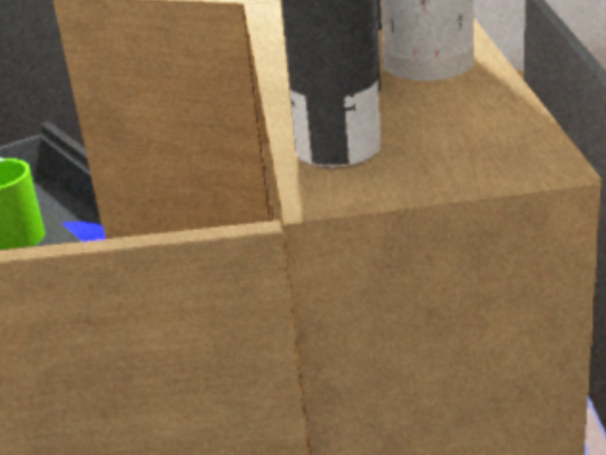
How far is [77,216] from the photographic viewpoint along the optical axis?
1.420m

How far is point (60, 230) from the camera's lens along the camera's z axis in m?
1.206

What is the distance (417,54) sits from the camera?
740 mm

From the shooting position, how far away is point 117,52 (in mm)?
1030

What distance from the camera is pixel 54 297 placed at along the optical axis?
58.4 centimetres

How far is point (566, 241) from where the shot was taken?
60.3 centimetres

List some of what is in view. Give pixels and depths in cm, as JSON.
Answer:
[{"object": "mug", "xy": [0, 207], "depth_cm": 113.8}, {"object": "can", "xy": [329, 44], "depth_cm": 59.1}]
